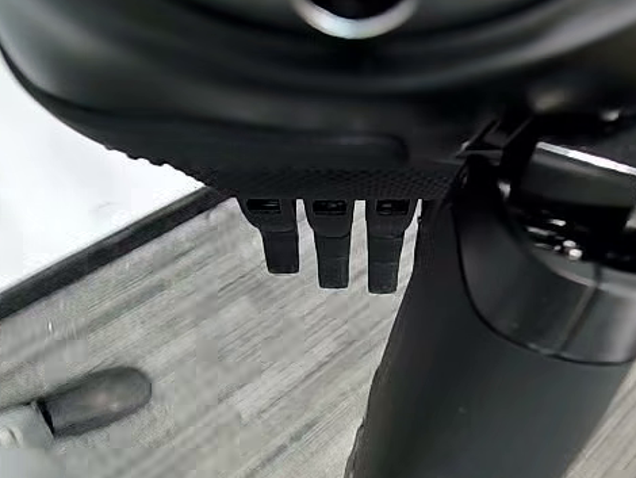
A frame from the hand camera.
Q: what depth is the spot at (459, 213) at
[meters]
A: Its depth is about 0.058 m.
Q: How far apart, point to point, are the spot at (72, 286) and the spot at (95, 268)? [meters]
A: About 0.035 m.
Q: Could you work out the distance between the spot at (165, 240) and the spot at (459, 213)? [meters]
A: roughly 0.592 m
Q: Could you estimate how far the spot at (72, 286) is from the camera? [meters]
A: I'd say 0.569 m.
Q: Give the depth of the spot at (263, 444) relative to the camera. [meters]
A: I'd say 0.563 m.
